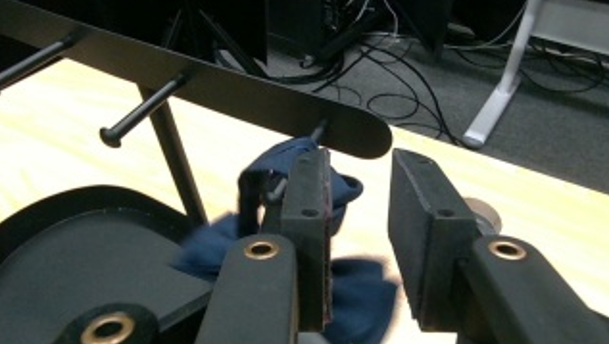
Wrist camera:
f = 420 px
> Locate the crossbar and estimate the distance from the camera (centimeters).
210,75, 16.8 cm
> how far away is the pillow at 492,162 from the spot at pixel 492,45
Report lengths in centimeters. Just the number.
Not visible.
